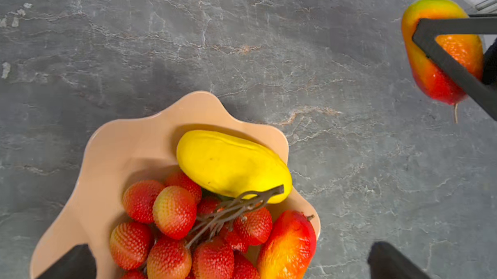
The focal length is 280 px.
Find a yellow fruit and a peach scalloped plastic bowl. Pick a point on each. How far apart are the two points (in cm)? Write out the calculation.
Yellow fruit: pixel (232, 166), depth ≈ 25.9 cm
Peach scalloped plastic bowl: pixel (131, 147), depth ≈ 26.2 cm
Offset in the image plane ≈ 9.7 cm
Depth offset = 26.2 − 25.9 = 0.3 cm
Total distance = √(offset in the image plane² + depth offset²) = √(9.7² + 0.3²) = 9.7 cm
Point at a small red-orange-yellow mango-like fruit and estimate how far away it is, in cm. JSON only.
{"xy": [435, 7], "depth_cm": 21.0}
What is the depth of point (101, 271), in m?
0.239
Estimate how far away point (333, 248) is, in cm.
37.8
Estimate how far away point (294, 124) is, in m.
0.398
